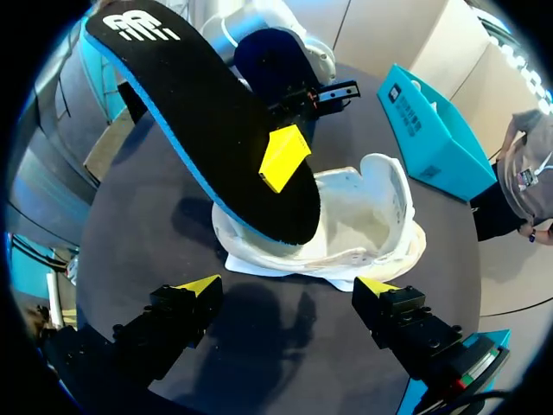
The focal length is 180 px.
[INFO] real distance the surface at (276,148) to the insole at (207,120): 4.7 cm
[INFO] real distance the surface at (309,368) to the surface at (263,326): 9.1 cm
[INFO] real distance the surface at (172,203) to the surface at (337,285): 26.0 cm
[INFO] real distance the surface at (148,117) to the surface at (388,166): 48.4 cm
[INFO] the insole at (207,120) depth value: 7.3 cm
